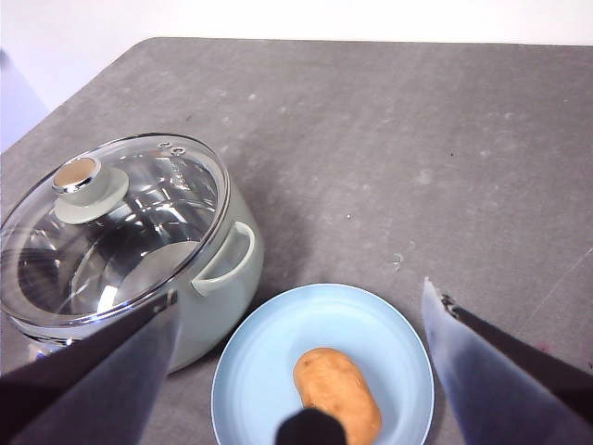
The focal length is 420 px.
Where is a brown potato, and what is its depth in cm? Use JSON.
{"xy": [330, 384], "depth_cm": 33.5}
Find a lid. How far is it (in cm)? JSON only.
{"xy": [107, 227], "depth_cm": 49.6}
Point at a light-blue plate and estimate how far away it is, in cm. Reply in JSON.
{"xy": [346, 319], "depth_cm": 42.6}
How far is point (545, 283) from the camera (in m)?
0.411
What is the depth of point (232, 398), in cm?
39.3
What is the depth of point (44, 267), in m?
0.433
